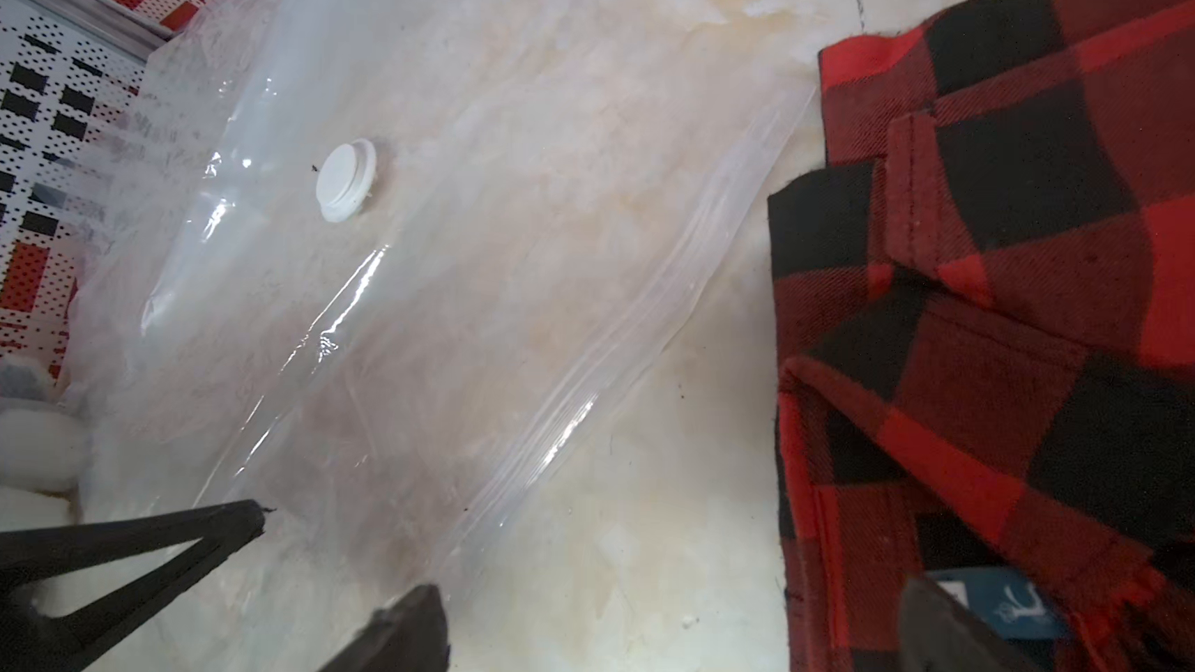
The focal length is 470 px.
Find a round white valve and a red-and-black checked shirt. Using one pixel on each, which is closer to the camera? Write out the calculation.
Round white valve: at (344, 184), depth ≈ 31.7 cm
Red-and-black checked shirt: at (1055, 242), depth ≈ 12.3 cm
Comparison: 12.3 < 31.7
Answer: red-and-black checked shirt
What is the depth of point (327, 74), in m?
0.377
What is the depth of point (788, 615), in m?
0.151
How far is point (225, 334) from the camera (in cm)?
35.8
